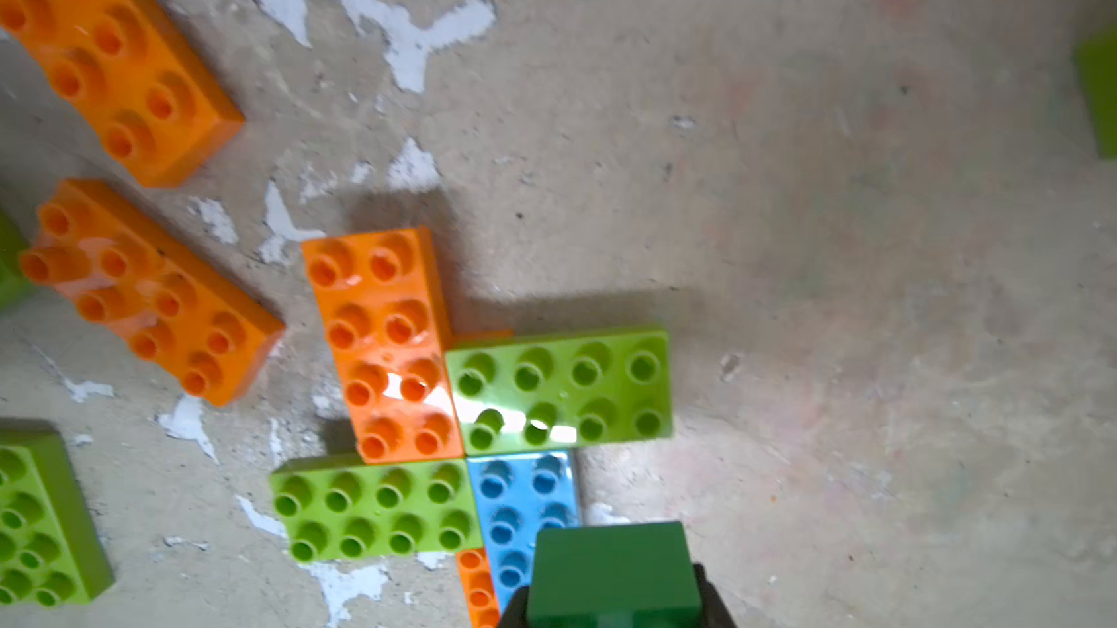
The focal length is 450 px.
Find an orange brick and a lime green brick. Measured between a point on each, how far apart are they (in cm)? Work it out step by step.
Orange brick: pixel (136, 284), depth ~ 13.2 cm
Lime green brick: pixel (357, 510), depth ~ 14.5 cm
Difference in the image plane ~ 8.9 cm
Depth difference = 14.5 - 13.2 = 1.3 cm
Straight-line distance = sqrt(difference in the image plane**2 + depth difference**2) = sqrt(8.9**2 + 1.3**2) = 9.0 cm
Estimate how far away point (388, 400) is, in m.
0.133
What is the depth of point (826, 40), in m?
0.119
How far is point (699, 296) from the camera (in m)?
0.140
